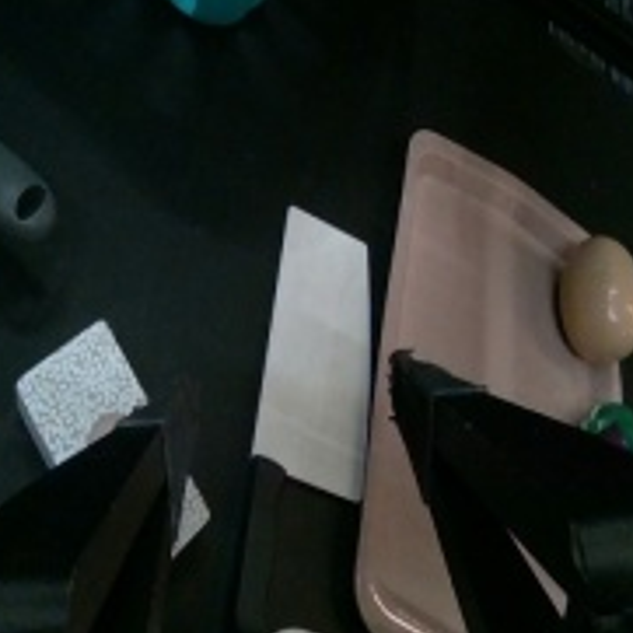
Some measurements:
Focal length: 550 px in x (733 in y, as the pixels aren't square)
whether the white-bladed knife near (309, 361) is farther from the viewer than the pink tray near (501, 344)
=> Nope
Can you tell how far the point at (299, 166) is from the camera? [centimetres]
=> Maybe 27.5 cm.
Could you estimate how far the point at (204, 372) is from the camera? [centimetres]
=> About 22.2 cm from the camera.
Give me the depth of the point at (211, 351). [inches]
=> I'd say 8.9 in.
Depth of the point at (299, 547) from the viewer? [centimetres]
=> Close to 21.6 cm.
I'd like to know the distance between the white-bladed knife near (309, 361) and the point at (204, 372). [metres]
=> It comes to 0.046 m.
